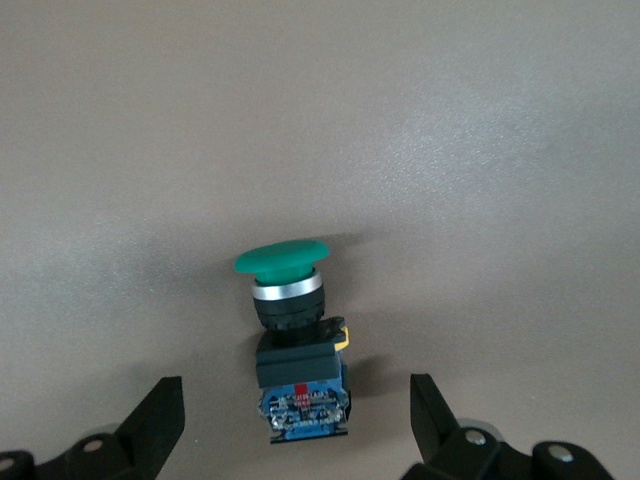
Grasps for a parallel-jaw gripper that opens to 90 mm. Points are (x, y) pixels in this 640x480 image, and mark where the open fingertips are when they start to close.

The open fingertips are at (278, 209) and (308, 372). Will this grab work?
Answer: No

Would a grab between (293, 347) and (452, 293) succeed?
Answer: No

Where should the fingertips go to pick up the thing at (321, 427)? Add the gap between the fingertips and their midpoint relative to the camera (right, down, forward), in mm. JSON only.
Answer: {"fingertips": [[239, 344], [371, 321]], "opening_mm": 59, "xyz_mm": [-8, 40, 169]}

